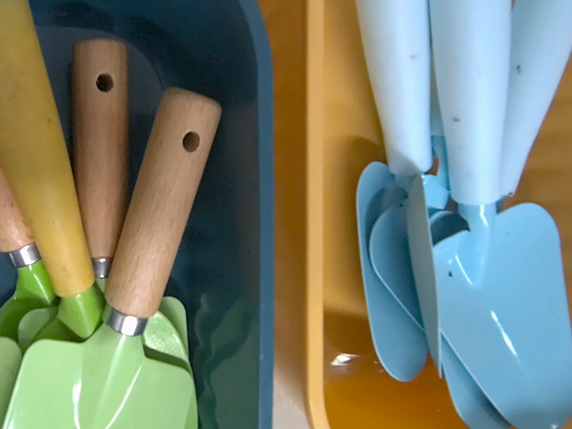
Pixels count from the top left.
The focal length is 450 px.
Q1. Compute the depth difference, pixel (347,170) minus pixel (5,116). Round it.
A1. 0.11 m.

Q2. How far is pixel (271,354) from where the picture was taken? Round it.
A2. 0.15 m.

Q3. Is pixel (124,226) in excess of 0.3 m from the lens? (Y/N)
A3. N.

